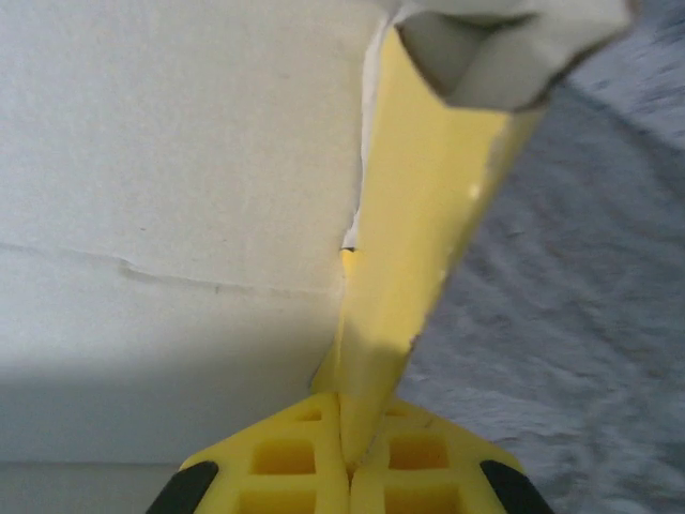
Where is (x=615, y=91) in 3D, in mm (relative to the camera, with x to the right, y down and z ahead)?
(281, -172, 428)

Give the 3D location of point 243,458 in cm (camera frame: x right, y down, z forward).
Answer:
(-1.6, 3.2, 6.6)

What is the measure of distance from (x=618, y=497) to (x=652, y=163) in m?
0.337

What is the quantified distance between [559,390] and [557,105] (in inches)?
10.92

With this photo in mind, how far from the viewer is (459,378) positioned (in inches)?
12.07

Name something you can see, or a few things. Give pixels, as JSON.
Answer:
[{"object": "white panel", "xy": [161, 161]}]

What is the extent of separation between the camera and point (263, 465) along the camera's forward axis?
0.229 ft

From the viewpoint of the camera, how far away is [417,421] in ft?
0.252

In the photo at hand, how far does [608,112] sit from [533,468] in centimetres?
36.9

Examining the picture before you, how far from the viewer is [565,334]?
13.78 inches

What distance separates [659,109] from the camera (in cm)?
43.3

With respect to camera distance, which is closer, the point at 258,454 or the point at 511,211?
the point at 258,454

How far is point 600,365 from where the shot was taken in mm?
354

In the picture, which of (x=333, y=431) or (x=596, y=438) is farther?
(x=596, y=438)

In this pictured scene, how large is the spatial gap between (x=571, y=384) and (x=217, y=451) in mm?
348

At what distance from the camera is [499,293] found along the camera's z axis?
1.107 ft

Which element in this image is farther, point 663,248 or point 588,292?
point 663,248

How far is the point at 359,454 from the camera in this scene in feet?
0.211
